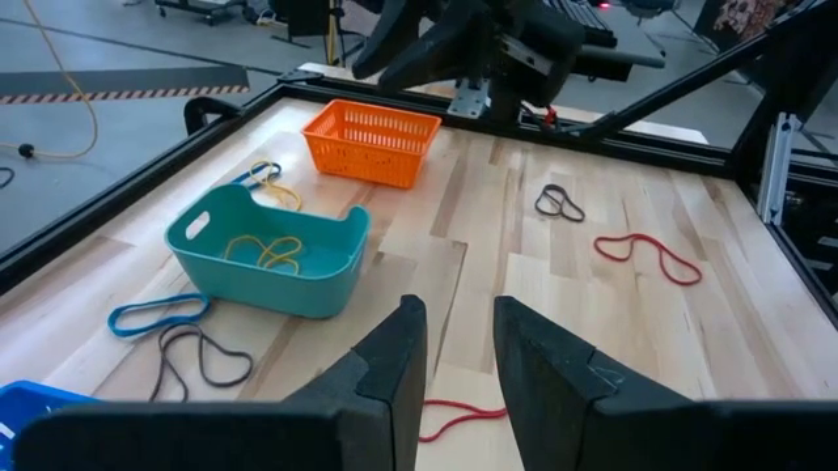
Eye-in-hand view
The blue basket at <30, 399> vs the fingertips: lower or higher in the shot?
In the shot, the blue basket at <30, 399> appears lower than the fingertips.

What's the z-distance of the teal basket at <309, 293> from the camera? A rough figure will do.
In this image, the depth of the teal basket at <309, 293> is roughly 0.32 m.

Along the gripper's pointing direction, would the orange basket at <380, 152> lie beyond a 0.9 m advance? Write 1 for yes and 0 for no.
0

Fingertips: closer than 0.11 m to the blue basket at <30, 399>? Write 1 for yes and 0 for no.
0

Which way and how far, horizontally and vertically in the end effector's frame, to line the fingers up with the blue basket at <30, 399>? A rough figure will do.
The alignment correction needed for the blue basket at <30, 399> in the gripper's frame is 0.22 m left and 0.11 m down.

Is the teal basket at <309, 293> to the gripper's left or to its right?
Compared with the jaws, the teal basket at <309, 293> is off to the left.

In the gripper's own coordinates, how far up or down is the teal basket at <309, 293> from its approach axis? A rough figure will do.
In the gripper frame, the vertical correction needed to align with the teal basket at <309, 293> is 0.09 m down.

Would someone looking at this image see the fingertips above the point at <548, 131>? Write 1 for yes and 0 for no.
0.

